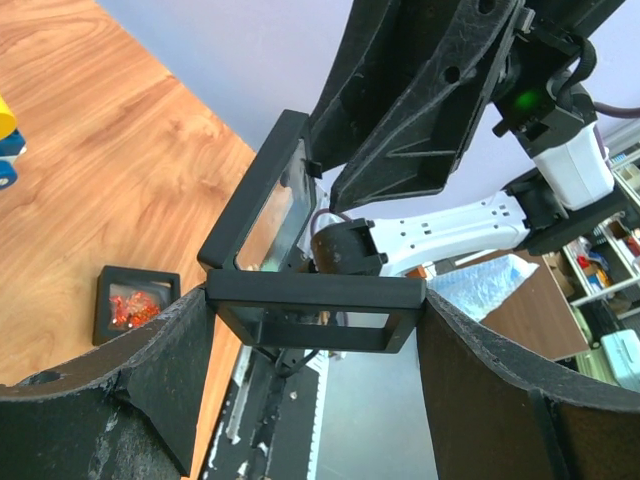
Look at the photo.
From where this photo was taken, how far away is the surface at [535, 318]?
3339 millimeters.

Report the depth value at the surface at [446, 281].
855 millimeters.

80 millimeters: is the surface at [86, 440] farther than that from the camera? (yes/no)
No.

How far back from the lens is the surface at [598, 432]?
51 millimeters.

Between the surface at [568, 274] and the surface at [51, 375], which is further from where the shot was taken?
The surface at [568, 274].

